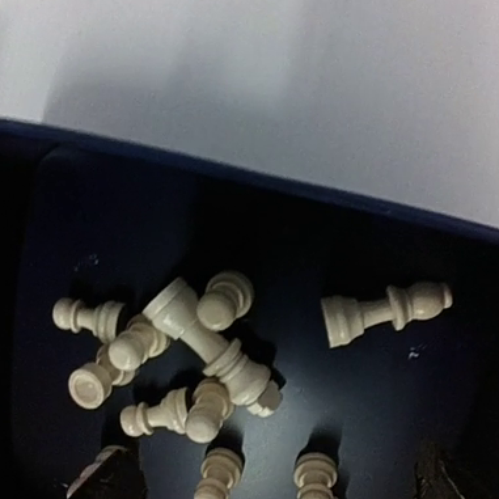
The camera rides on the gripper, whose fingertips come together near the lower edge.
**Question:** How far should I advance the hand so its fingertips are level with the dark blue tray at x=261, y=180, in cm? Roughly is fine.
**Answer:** 3 centimeters

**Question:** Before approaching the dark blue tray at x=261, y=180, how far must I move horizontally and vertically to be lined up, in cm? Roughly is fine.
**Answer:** 0 centimeters left, 6 centimeters up

